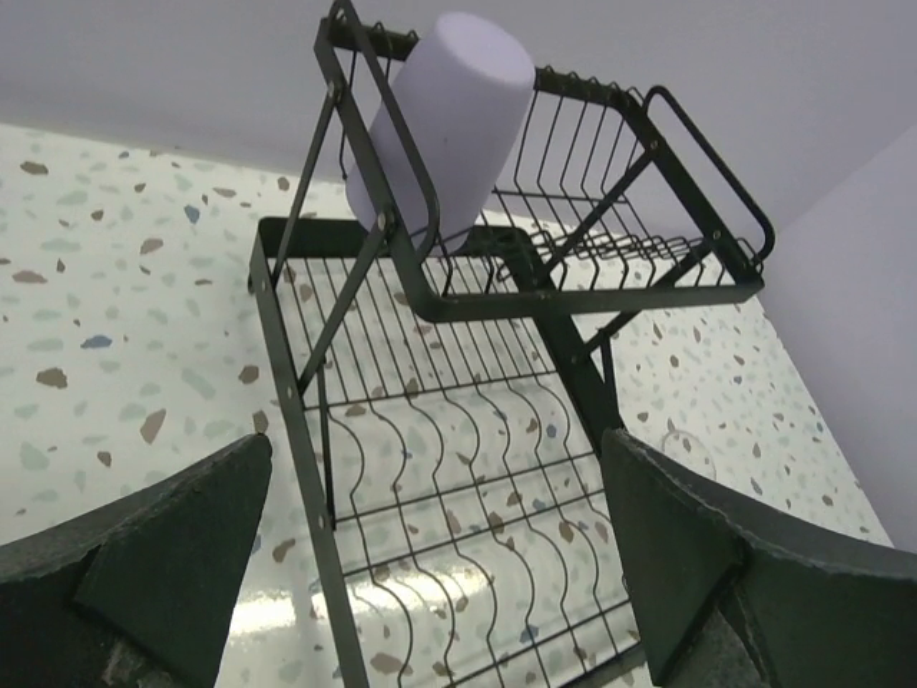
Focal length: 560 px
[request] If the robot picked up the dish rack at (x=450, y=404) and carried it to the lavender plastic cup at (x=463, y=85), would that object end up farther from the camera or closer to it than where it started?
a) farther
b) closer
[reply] b)
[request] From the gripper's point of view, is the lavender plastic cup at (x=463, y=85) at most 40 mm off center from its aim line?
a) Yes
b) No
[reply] a)
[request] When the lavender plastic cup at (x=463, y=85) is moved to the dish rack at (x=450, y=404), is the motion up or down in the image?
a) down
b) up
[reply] a)
